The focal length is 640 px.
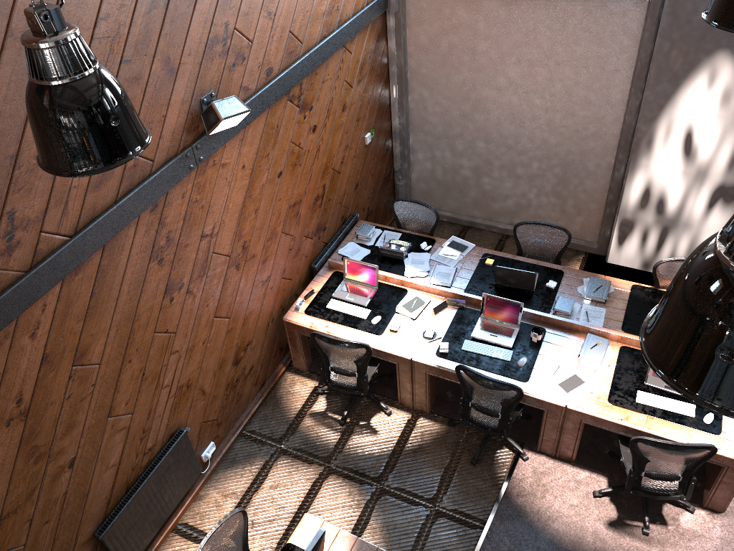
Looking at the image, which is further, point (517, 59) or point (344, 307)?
point (517, 59)

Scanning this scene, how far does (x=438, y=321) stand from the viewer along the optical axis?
604 centimetres

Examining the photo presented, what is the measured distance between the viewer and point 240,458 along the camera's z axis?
593 centimetres

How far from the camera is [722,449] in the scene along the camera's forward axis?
4820 millimetres

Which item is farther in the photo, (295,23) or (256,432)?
(256,432)

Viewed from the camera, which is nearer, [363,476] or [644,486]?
[644,486]

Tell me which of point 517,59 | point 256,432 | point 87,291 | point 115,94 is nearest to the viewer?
point 115,94

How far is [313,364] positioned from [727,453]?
3.83m

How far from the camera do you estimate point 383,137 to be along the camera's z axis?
7701 millimetres

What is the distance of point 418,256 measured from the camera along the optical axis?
266 inches

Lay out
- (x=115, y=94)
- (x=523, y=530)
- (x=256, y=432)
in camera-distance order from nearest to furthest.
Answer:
(x=115, y=94) → (x=523, y=530) → (x=256, y=432)

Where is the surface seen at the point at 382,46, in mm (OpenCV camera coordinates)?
(171, -2543, 7058)

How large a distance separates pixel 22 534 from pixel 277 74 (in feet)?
12.7

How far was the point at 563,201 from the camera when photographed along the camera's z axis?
7.55 m

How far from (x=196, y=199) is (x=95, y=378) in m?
1.46

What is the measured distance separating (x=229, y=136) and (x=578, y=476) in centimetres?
409

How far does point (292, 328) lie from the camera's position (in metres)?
6.25

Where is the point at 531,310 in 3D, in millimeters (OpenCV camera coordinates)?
(1537, 325, 5941)

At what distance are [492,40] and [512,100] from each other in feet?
2.29

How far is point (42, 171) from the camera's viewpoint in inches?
138

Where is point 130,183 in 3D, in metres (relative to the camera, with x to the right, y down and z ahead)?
(-1.54, -0.60, 4.13)

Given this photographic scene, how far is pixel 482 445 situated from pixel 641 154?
3324 mm

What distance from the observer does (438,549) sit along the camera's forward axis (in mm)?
5149
